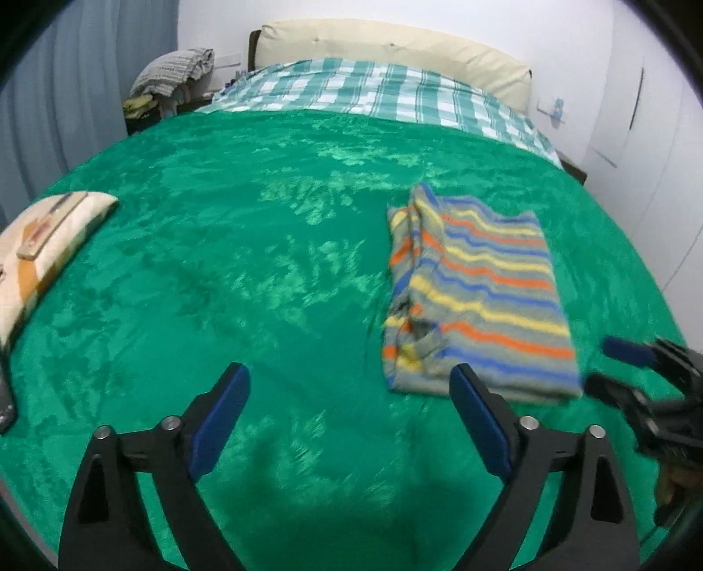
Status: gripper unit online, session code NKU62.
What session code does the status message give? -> The session code is NKU62.
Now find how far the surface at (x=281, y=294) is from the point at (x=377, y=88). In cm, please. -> 126.7 cm.
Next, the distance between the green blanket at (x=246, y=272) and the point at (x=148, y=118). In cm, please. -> 214.5 cm.
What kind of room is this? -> A bedroom
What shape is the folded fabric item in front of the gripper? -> Roughly rectangular
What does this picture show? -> A folded striped cloth item lies on a green-covered bed, with black and blue gripper fingers in the foreground.
